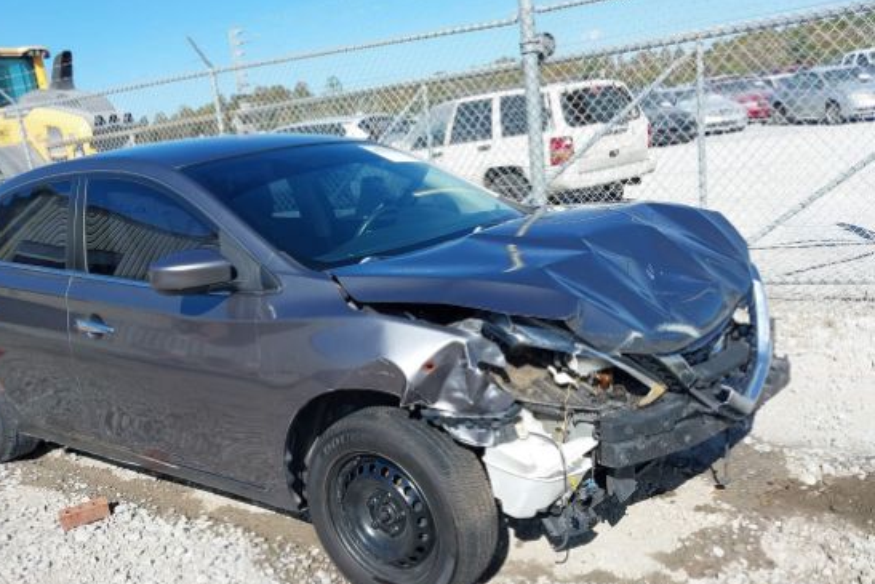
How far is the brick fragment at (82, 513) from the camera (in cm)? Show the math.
Opposite edges: (58, 522), (112, 504)
Physical span ≈ 29.1 cm
Apparent span = √((112 - 58)² + (522 - 504)²) = 57 px
Focal length ≈ 880 px
Distance = focal length · physical span / apparent span = 880 · 29.1 / 57 = 449.3 cm
